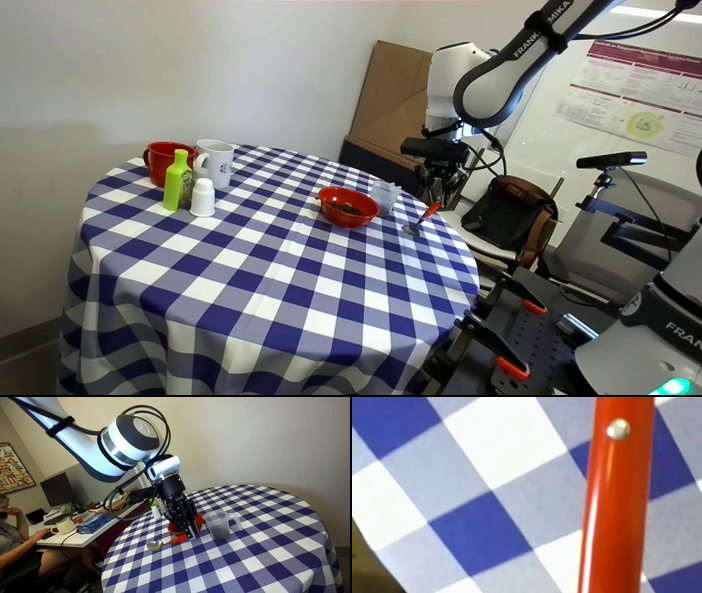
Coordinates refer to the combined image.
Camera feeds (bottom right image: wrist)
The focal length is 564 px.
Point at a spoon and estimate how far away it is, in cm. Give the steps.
Location: (619, 498)
Endpoints: (586, 477), (649, 483)
Apparent size = √((649 - 586)² + (483 - 477)²) = 63 px
Actual size ≈ 1.7 cm
Depth = focal length · actual size / apparent size = 564 · 1.7 / 63 = 15.2 cm
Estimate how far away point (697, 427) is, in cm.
25.0
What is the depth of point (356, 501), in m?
0.312
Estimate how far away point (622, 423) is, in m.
0.151
